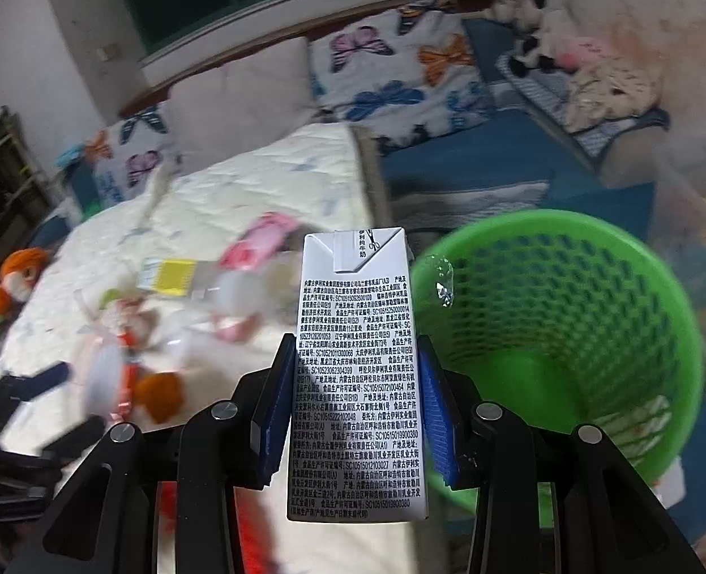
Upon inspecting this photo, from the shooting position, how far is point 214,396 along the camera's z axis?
0.27m

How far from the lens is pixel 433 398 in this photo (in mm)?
90

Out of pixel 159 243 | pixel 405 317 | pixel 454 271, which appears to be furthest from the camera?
pixel 159 243

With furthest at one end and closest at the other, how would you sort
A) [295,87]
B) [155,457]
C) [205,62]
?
1. [205,62]
2. [295,87]
3. [155,457]

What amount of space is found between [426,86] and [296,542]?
1167mm

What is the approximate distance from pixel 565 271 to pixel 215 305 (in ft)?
1.11

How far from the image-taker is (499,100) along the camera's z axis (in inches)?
42.20

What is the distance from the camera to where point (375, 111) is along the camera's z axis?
1.02m

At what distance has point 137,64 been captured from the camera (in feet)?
4.93

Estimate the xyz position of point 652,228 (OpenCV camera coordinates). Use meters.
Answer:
(0.543, -0.091, 0.451)

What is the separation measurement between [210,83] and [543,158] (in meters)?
1.15

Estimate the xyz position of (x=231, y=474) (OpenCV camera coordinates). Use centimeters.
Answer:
(-2.6, 4.1, 6.4)

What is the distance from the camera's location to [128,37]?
137.3 centimetres

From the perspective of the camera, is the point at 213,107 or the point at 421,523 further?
the point at 213,107

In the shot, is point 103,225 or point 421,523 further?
point 103,225

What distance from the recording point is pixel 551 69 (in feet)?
2.61

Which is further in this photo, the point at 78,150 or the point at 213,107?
the point at 78,150

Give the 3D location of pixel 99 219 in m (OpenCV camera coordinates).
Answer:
(-0.596, -0.143, 0.652)

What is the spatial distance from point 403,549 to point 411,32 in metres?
1.22

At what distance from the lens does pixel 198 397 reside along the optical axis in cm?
27.5

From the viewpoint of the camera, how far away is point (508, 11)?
84.5cm

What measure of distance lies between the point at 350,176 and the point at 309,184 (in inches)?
2.24

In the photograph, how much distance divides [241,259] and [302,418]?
256mm
